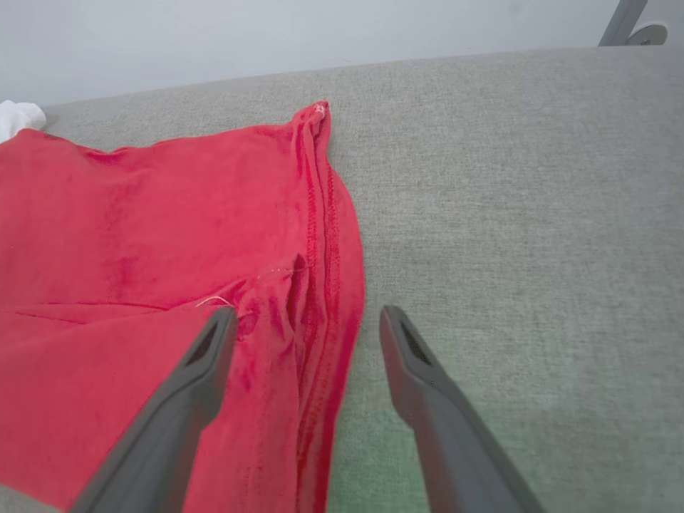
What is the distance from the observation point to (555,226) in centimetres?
18.6

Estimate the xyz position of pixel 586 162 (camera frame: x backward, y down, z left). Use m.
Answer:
(-0.208, -0.052, -0.134)

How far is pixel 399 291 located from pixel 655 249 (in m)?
0.12

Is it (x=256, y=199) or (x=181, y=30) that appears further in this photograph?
(x=181, y=30)

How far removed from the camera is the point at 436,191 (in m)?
0.20

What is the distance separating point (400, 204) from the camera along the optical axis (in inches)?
7.76

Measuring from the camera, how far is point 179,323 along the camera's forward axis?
6.16 inches

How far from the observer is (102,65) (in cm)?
40.6

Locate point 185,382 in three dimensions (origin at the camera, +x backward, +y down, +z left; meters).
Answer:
(-0.073, 0.028, 0.034)

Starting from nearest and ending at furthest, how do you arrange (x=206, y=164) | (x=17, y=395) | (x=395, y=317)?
(x=395, y=317), (x=17, y=395), (x=206, y=164)

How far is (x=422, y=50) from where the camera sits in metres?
0.42

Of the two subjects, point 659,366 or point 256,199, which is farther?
point 256,199

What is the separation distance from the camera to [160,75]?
425mm

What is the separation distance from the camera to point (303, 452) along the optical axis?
0.14 m

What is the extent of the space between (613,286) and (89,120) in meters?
0.38

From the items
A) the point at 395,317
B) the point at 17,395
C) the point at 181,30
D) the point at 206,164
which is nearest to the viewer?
the point at 395,317

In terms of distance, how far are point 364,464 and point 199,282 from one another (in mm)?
109

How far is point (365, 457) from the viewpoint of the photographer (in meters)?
0.14

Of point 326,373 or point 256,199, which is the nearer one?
point 326,373

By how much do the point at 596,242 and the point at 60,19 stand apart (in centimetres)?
54.6

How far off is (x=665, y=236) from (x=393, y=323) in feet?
0.55

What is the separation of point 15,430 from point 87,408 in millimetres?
38

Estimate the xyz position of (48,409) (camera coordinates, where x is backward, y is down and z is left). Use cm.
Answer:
(-14.1, 6.9, 13.2)
